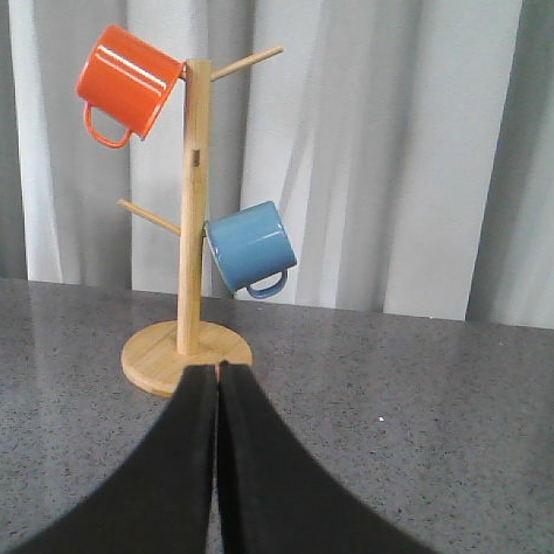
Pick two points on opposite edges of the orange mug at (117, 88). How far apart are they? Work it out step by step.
Real size: about 6.7 cm
Edges: (83, 69), (158, 111)
Size in pixels = sqrt((158 - 83)^2 + (111 - 69)^2) = 86 px
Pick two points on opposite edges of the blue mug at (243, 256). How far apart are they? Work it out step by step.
Real size: about 6.8 cm
Edges: (217, 267), (288, 239)
Size in pixels = sqrt((288 - 217)^2 + (267 - 239)^2) = 76 px
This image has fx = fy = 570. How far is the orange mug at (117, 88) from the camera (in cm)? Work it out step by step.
Depth = focal length * real size / size in pixels = 570 * 6.7 / 86 = 44.4 cm
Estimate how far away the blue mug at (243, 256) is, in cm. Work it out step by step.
Depth = focal length * real size / size in pixels = 570 * 6.8 / 76 = 51.0 cm
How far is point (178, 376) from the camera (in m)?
0.535
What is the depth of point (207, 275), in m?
0.719
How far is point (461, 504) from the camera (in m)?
0.425
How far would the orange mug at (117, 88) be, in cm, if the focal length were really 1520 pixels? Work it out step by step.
Depth = focal length * real size / size in pixels = 1520 * 6.7 / 86 = 118.4 cm
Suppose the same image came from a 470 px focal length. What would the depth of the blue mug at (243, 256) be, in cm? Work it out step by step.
Depth = focal length * real size / size in pixels = 470 * 6.8 / 76 = 42.1 cm
